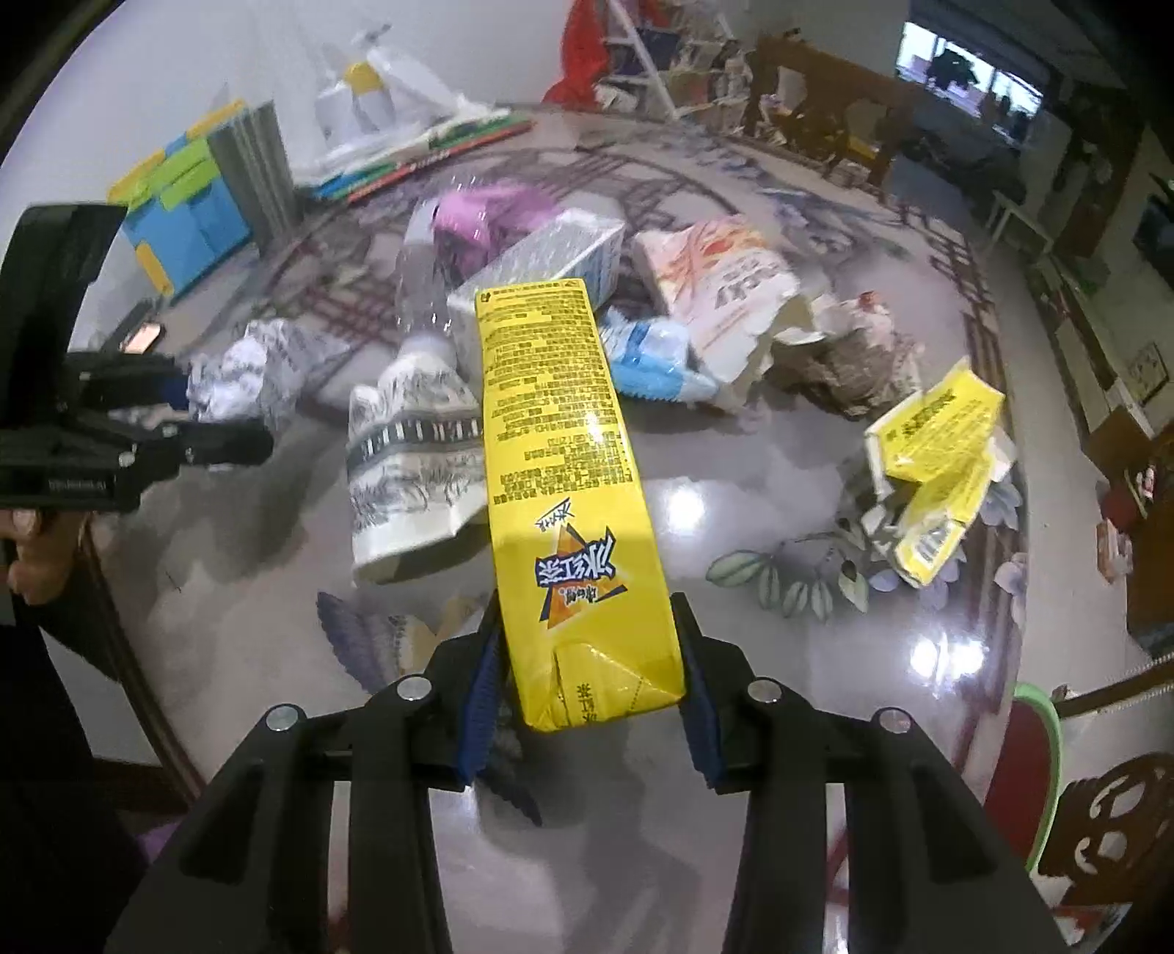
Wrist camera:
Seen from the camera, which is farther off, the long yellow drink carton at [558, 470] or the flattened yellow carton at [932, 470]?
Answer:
flattened yellow carton
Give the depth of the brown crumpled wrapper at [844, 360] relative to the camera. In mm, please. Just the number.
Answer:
180
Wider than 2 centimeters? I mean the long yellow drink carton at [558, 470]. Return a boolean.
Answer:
True
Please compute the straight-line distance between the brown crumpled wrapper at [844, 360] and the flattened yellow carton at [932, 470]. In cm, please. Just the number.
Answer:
6.6
